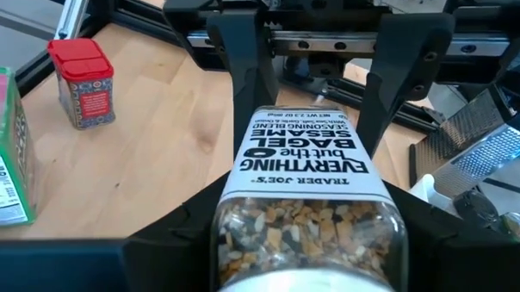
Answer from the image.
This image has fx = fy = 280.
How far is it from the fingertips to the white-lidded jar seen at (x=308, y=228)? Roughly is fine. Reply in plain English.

The distance from the fingertips to the white-lidded jar seen at (x=308, y=228) is 2 inches.

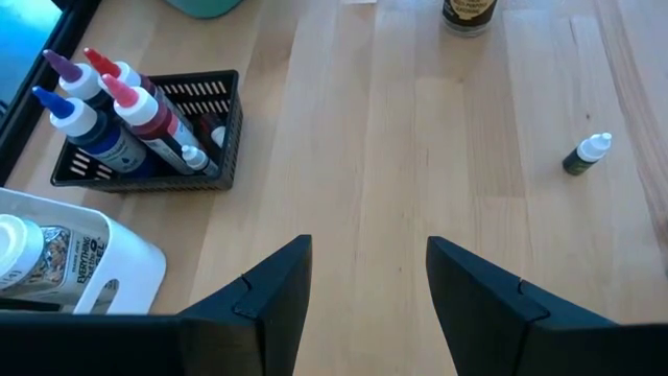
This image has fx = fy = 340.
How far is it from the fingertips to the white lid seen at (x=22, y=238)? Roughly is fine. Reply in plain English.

The distance from the fingertips to the white lid seen at (x=22, y=238) is 8 inches.

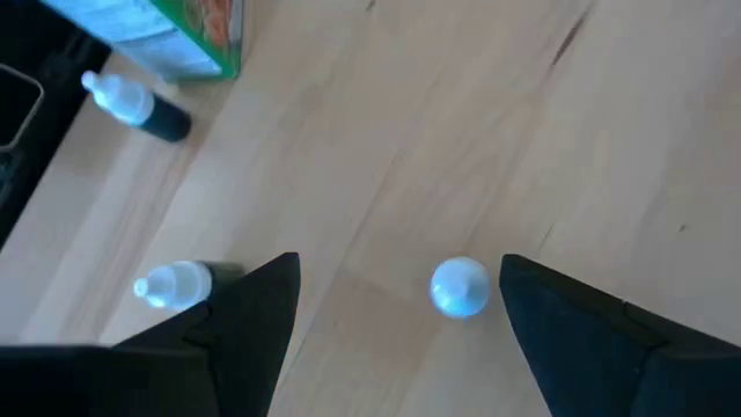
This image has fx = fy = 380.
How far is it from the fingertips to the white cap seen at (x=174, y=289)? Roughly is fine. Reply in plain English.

The distance from the fingertips to the white cap seen at (x=174, y=289) is 3 inches.

